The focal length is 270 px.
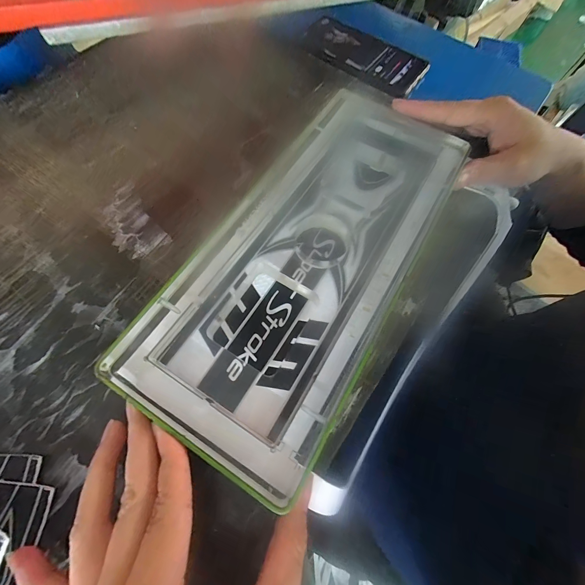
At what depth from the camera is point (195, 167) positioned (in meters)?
0.231

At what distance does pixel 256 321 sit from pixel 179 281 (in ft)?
0.213

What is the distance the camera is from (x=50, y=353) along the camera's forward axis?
18.0 cm

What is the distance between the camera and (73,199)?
8.83 inches

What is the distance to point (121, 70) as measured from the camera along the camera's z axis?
0.276 m

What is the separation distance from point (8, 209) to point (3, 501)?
0.209 metres

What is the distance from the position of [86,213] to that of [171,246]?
78mm

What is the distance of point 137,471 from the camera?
0.437ft

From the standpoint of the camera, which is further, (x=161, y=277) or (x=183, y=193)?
(x=183, y=193)

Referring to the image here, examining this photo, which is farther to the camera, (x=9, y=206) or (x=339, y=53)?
(x=339, y=53)

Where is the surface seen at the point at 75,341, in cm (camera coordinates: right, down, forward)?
(-14.9, 3.3, 18.3)

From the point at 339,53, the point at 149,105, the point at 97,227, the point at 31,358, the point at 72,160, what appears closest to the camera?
the point at 31,358

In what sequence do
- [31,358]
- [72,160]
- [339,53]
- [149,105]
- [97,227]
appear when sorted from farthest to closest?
1. [339,53]
2. [149,105]
3. [72,160]
4. [97,227]
5. [31,358]

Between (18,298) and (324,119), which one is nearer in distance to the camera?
(18,298)

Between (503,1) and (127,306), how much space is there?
178.8 cm

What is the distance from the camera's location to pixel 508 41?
4.116ft

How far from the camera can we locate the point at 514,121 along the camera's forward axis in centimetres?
22.3

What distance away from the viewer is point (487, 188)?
24.2 centimetres

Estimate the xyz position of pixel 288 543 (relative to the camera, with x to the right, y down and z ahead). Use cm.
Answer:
(-0.2, 12.5, 13.3)

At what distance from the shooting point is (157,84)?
268 millimetres

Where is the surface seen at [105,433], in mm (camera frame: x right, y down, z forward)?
(-106, 80, 152)

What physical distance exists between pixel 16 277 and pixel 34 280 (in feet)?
0.044

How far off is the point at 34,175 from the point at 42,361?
0.166m
